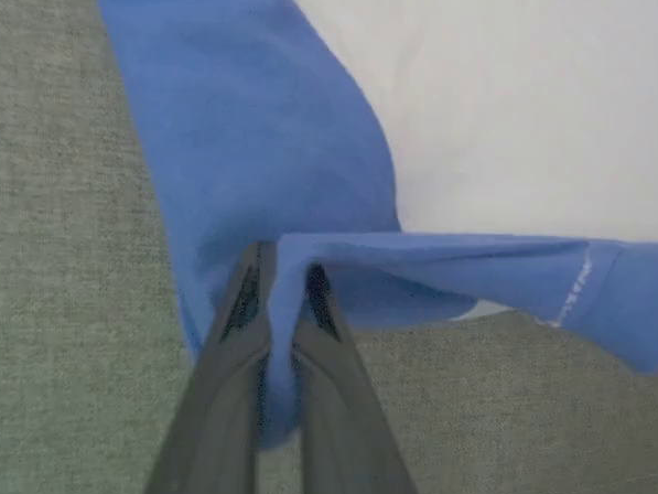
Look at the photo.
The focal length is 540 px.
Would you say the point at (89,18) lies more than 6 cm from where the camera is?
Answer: yes
